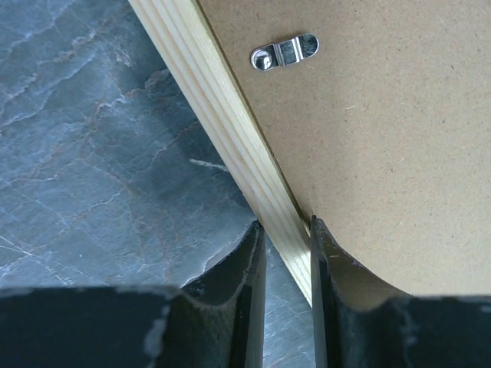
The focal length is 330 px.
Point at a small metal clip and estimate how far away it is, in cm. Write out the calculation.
Position in the image: (281, 54)
Opposite edges: (251, 63), (318, 43)
Apparent size = √((318 − 251)² + (63 − 43)²) = 70 px
True size ≈ 2.6 cm
Distance = focal length × true size ÷ apparent size = 330 × 2.6 ÷ 70 = 12.3 cm
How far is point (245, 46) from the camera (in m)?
0.12
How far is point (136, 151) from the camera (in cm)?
12.5
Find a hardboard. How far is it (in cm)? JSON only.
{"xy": [436, 126], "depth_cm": 14.9}
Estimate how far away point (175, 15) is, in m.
0.10
